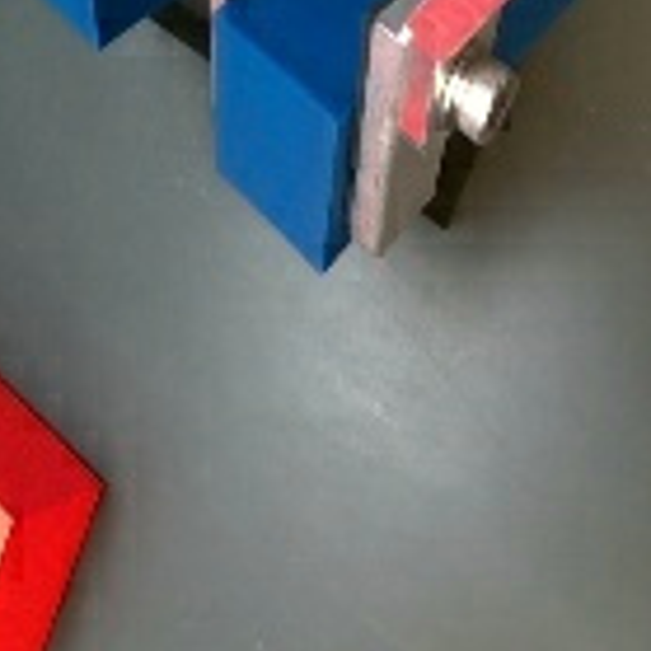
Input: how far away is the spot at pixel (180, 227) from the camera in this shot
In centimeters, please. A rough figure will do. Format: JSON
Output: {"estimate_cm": 26}
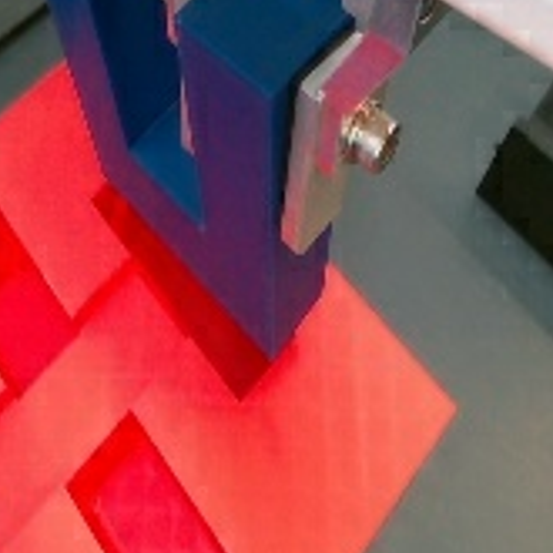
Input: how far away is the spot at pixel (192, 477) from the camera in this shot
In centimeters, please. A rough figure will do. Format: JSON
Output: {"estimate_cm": 20}
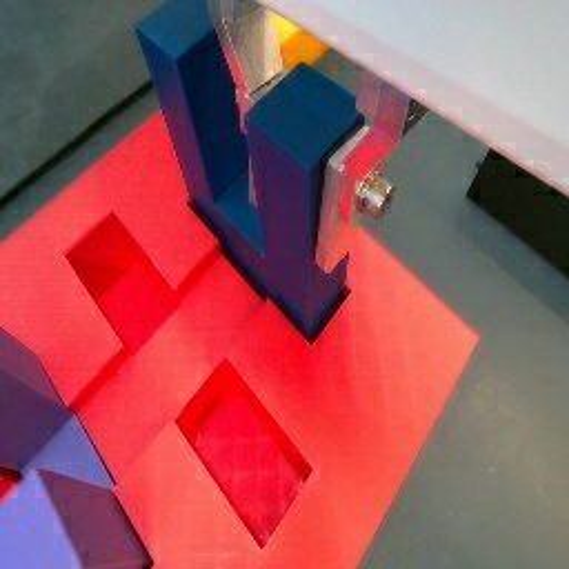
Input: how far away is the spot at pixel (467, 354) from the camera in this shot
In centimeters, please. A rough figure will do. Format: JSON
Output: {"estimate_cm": 18}
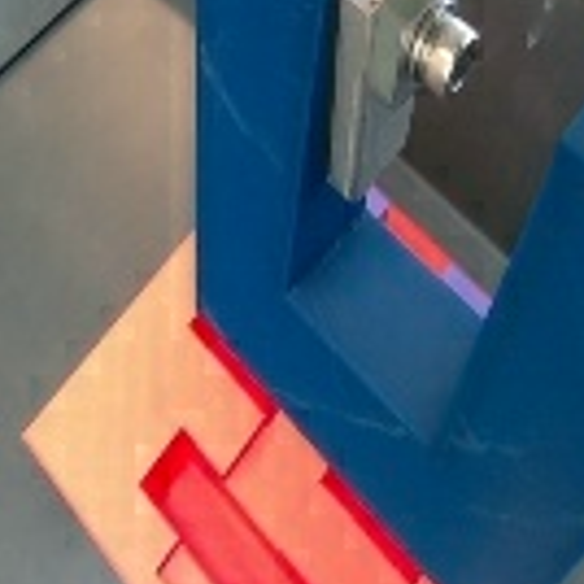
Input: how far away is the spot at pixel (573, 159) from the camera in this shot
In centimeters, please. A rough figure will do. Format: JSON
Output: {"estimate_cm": 9}
